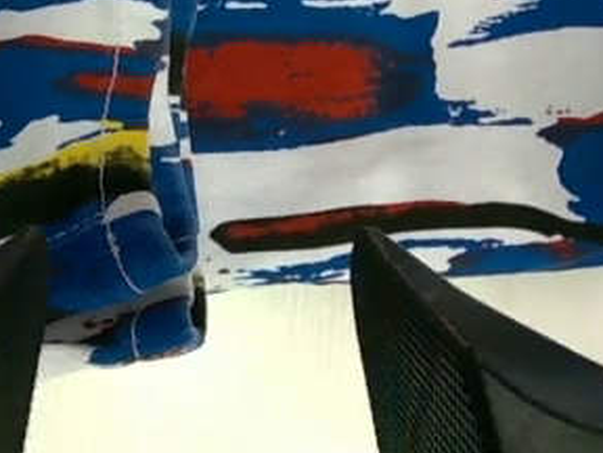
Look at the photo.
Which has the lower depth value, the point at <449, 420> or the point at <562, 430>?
the point at <562, 430>
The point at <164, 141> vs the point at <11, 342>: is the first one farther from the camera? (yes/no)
yes
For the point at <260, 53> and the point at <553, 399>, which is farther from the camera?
the point at <260, 53>
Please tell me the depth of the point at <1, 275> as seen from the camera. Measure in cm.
around 11.8 cm
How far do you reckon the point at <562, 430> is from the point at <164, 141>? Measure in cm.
around 17.3 cm
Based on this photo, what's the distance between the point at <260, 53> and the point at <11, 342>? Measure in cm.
around 16.0 cm
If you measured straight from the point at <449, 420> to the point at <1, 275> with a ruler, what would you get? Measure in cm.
around 6.7 cm
